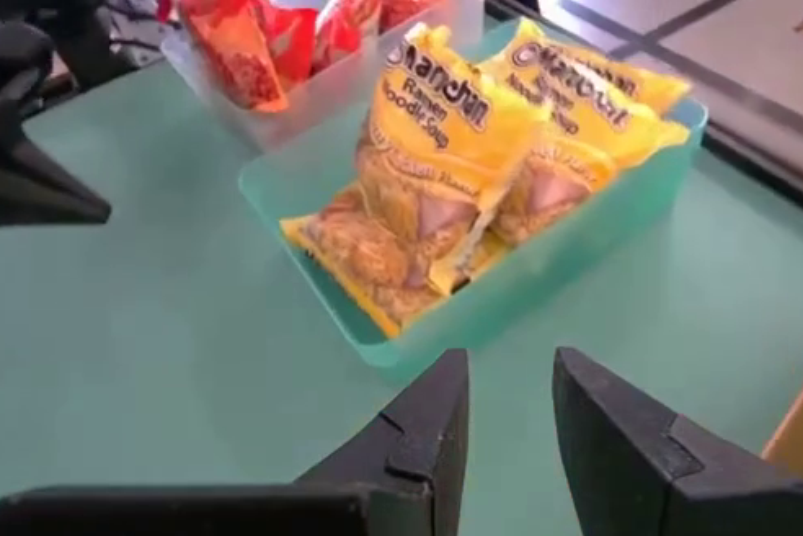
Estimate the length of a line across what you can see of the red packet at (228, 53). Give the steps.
Actual size ≈ 4.6 cm
Edge pixels: (207, 62), (264, 40)
Size in pixels = √((264 - 207)² + (62 - 40)²) = 61 px
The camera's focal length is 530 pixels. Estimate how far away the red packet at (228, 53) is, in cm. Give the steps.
Depth = focal length × actual size / size in pixels = 530 × 4.6 / 61 = 40.0 cm
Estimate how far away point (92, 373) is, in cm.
35.6
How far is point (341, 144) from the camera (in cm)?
37.9
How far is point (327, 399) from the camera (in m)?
0.320
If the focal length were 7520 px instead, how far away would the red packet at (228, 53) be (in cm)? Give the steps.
Depth = focal length × actual size / size in pixels = 7520 × 4.6 / 61 = 567.1 cm
